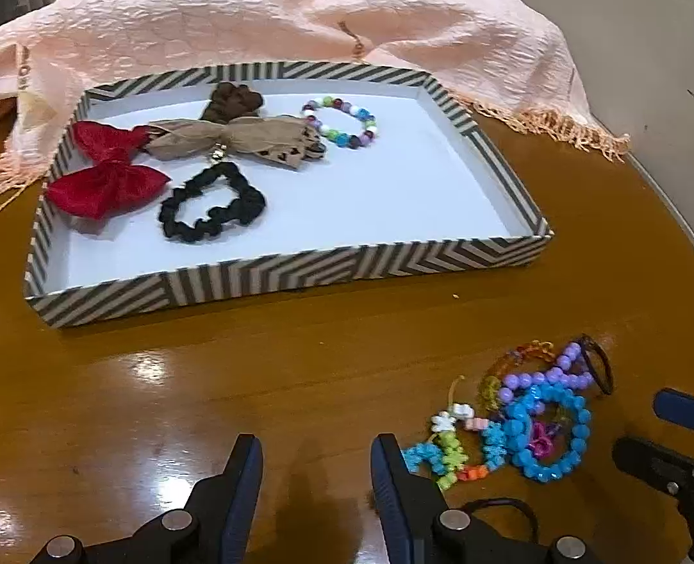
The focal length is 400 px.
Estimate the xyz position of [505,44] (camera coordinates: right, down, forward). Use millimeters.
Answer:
(185, -282, 371)

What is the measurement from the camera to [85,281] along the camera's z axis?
20.2 cm

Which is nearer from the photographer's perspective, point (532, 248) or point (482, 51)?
point (532, 248)

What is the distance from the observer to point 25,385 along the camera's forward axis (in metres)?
0.163

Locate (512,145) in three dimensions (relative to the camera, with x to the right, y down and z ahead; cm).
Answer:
(18.0, -15.4, 38.7)

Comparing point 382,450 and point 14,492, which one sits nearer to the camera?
point 382,450

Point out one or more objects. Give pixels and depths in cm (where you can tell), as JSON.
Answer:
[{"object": "brown scrunchie", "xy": [231, 100], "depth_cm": 29.1}, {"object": "black scrunchie", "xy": [212, 202], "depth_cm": 25.2}, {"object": "red bow", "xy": [103, 177], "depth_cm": 22.0}, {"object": "tan bow", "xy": [231, 141], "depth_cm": 26.6}, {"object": "striped tray", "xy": [292, 276], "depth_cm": 21.0}, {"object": "multicoloured bead bracelet", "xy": [343, 120]}]

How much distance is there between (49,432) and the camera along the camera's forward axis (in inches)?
5.99

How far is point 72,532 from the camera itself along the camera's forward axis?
127mm

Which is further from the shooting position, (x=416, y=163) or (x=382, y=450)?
(x=416, y=163)

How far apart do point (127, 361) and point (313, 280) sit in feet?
0.370

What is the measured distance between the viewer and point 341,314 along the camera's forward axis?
22.4 cm

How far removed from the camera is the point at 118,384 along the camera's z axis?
17.6 cm

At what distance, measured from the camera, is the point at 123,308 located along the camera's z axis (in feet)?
0.612

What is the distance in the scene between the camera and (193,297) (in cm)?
19.9

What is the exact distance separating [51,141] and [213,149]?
0.159 meters

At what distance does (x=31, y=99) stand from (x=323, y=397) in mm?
345

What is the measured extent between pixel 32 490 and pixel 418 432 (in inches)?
8.25
